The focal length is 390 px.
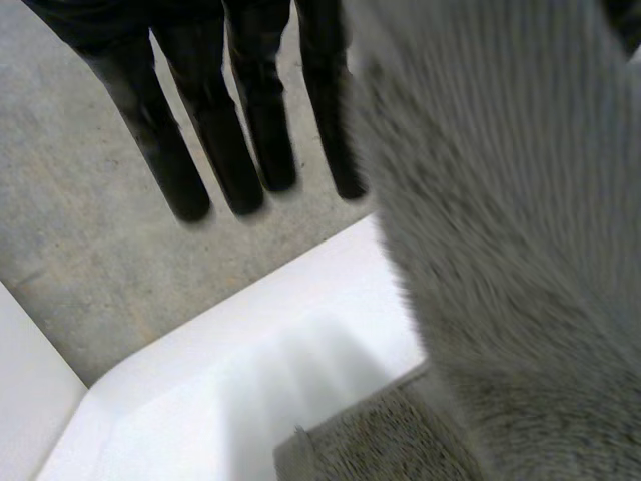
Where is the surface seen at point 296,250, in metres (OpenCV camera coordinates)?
(-0.032, 0.008, 0.514)

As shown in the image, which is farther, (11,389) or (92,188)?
(92,188)

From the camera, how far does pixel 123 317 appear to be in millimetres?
471

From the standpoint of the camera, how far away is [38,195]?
427mm

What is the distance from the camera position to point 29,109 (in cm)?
41.2

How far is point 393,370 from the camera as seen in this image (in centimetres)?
23.8

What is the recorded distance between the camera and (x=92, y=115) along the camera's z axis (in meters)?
0.429

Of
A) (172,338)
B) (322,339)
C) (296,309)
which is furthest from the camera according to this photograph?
(172,338)

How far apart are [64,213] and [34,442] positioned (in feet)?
0.760

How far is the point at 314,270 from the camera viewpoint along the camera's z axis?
0.444 meters

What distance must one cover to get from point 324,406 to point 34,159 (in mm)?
408

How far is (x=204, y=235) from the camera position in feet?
1.581

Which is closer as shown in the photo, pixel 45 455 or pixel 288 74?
pixel 45 455

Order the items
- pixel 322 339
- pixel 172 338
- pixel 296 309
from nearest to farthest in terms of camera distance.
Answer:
pixel 322 339 → pixel 296 309 → pixel 172 338

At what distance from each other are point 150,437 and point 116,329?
0.721 ft

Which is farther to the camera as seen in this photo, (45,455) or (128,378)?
(128,378)

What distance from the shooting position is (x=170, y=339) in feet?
1.517

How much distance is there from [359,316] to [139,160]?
0.315 metres

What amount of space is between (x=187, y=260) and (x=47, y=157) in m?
0.185

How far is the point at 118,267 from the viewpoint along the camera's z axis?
461 mm

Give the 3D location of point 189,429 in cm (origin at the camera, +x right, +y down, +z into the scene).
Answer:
(-9.4, 13.2, 27.8)

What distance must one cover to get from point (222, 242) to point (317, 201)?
0.131 m

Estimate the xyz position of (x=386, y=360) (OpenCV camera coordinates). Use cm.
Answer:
(4.1, 7.4, 24.9)
